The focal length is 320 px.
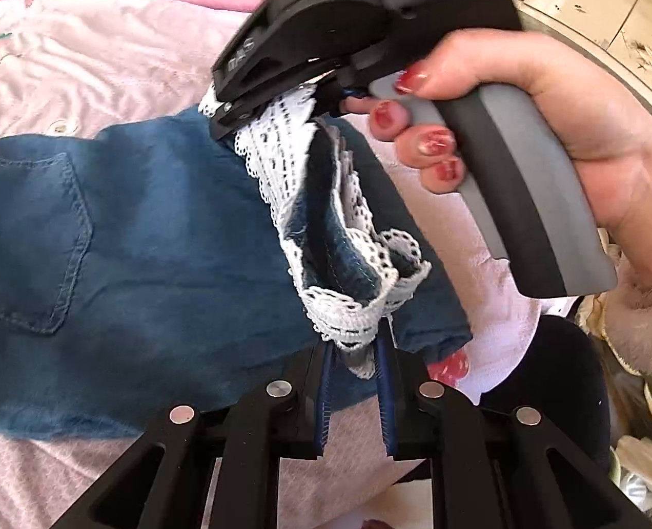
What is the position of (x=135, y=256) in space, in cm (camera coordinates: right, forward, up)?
(-9.2, 13.1, 0.3)

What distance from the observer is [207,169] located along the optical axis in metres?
0.172

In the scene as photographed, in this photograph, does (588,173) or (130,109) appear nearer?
(588,173)

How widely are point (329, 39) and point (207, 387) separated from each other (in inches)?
5.26

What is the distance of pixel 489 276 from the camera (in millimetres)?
259

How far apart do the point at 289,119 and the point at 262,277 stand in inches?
3.06

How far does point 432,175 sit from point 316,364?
0.257ft

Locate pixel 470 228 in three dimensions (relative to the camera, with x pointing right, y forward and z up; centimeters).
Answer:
(14.3, 28.9, 3.5)

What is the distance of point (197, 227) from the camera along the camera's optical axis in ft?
0.509

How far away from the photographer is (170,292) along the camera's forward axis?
129 mm

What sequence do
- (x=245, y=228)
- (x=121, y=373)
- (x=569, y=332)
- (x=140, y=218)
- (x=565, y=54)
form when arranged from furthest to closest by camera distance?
(x=569, y=332), (x=245, y=228), (x=140, y=218), (x=121, y=373), (x=565, y=54)

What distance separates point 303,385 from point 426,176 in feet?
0.280

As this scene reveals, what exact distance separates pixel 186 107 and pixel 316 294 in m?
0.240

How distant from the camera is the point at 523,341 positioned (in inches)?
9.74

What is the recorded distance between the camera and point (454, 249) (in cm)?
25.8

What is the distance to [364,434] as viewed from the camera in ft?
0.488

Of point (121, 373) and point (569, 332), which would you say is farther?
point (569, 332)

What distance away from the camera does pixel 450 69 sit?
0.273 ft

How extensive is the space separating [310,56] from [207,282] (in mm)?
106

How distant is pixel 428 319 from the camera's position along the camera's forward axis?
181 mm

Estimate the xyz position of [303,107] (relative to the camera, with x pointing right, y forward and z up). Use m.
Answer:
(-0.012, 0.134, 0.073)

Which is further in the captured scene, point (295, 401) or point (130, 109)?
point (130, 109)

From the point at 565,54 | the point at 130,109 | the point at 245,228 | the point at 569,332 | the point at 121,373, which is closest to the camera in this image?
the point at 565,54
